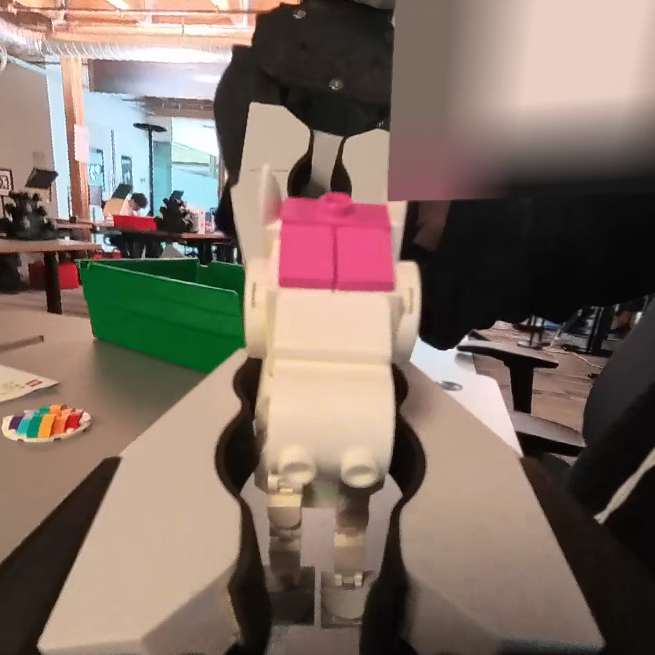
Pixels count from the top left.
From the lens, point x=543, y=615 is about 6.1 cm away.
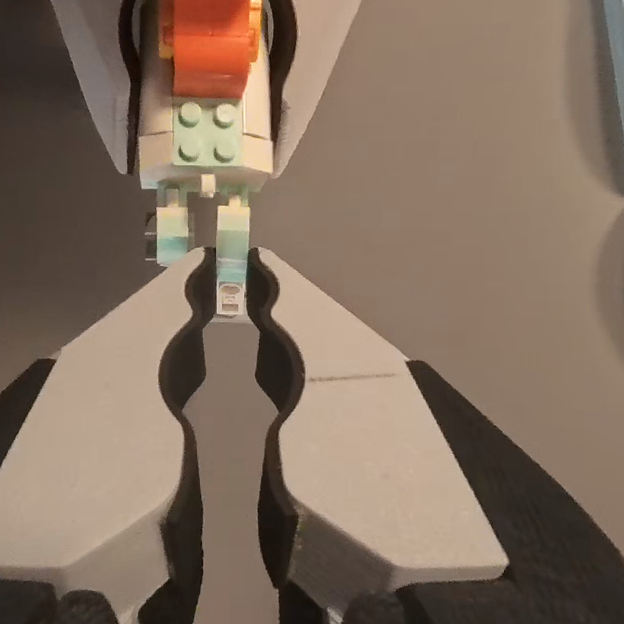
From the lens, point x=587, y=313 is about 27.0 cm away.
